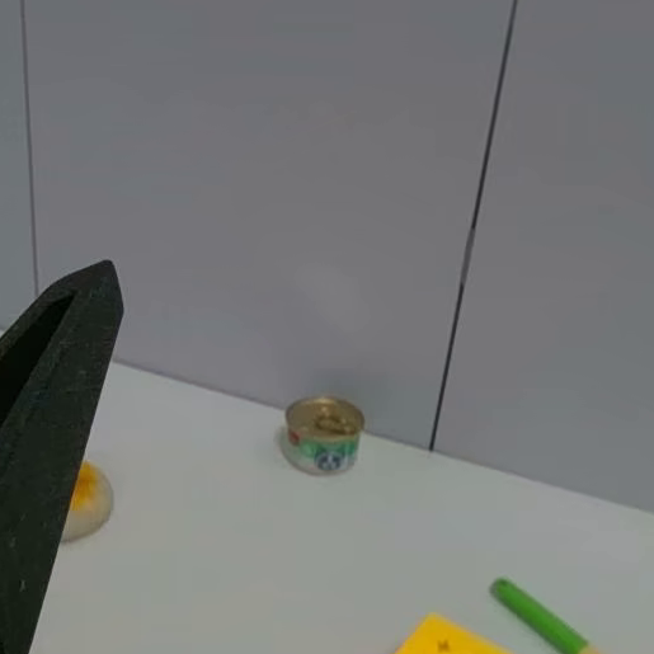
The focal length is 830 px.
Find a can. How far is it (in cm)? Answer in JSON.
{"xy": [323, 417], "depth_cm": 68.8}
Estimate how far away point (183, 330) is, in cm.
75.1
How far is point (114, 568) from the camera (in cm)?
55.9
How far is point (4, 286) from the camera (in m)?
0.79
